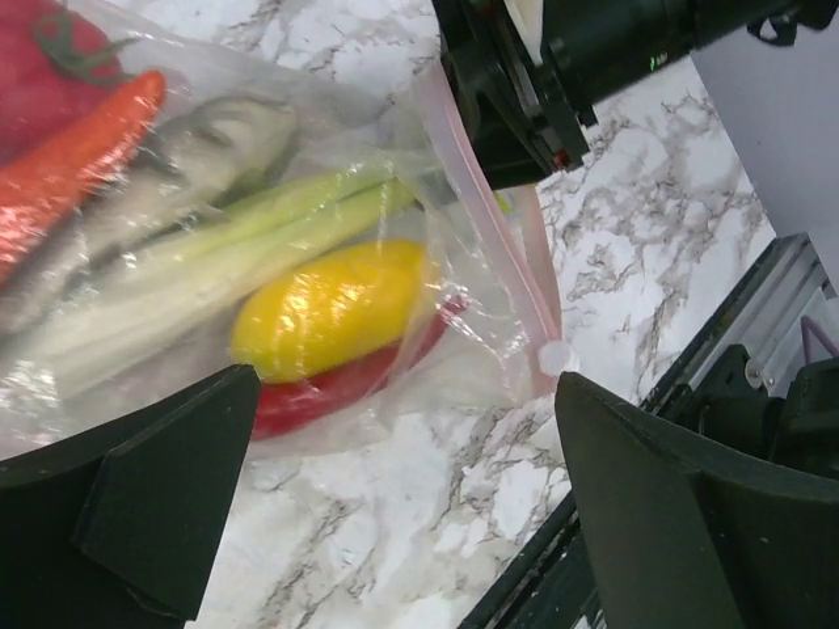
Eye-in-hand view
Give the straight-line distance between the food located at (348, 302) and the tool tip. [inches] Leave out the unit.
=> 3.6
